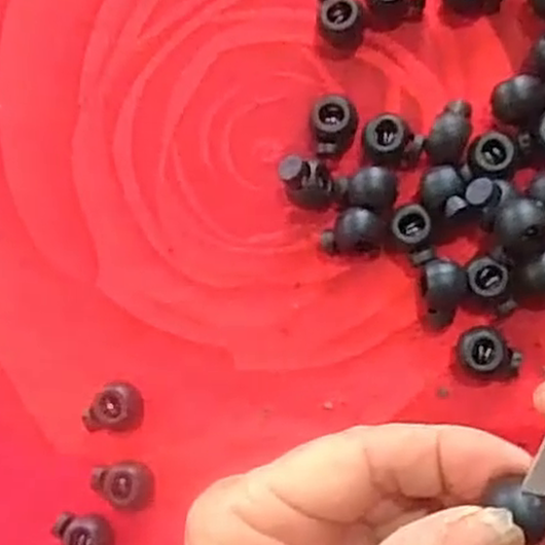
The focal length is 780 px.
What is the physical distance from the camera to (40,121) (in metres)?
0.275

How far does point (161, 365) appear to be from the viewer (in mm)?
259

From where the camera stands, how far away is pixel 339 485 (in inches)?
7.48

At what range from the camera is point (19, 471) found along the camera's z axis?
264 millimetres

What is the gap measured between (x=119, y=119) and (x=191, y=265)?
0.056 metres

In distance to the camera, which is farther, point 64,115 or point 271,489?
point 64,115

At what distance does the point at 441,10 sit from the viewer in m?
0.253

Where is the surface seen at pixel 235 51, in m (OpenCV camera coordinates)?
(-0.012, -0.074, 0.267)

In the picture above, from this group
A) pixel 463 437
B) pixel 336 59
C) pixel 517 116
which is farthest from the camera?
pixel 336 59

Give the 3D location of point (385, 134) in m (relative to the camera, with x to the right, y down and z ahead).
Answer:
(0.035, -0.043, 0.244)

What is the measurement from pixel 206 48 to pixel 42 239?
8.5cm

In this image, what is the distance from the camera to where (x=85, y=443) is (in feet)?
0.849

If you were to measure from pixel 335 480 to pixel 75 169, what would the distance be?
0.145 meters

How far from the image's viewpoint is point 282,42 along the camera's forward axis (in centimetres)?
26.4

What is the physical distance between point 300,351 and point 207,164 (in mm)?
70

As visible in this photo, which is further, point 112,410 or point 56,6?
point 56,6

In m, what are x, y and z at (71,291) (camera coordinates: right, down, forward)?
(-0.068, 0.007, 0.269)

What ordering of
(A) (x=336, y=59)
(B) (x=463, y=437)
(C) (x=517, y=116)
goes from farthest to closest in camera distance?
(A) (x=336, y=59) > (C) (x=517, y=116) > (B) (x=463, y=437)

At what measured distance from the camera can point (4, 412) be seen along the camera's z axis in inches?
10.54

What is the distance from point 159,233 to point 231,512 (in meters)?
0.107

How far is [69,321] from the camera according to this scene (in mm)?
268

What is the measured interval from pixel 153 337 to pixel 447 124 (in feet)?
0.382
